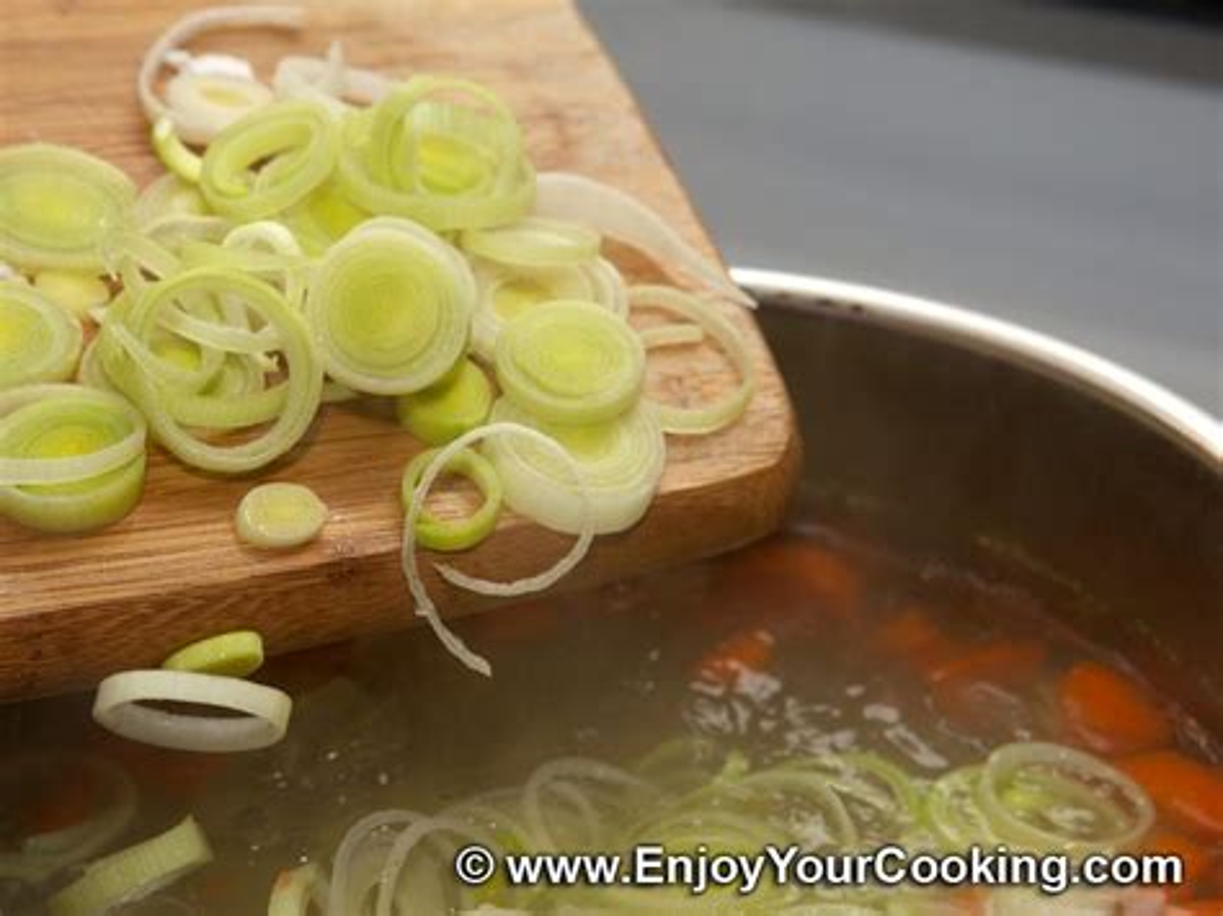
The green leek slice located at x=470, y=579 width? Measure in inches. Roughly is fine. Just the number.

1

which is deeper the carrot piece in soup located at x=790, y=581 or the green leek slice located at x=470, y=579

carrot piece in soup

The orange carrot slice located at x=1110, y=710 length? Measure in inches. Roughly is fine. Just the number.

1

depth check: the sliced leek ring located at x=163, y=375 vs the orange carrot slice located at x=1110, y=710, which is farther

orange carrot slice

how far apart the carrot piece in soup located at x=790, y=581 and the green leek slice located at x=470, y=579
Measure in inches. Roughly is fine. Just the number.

4

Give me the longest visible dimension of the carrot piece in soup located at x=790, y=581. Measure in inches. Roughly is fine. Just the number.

1

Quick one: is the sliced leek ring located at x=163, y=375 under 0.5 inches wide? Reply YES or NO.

NO.

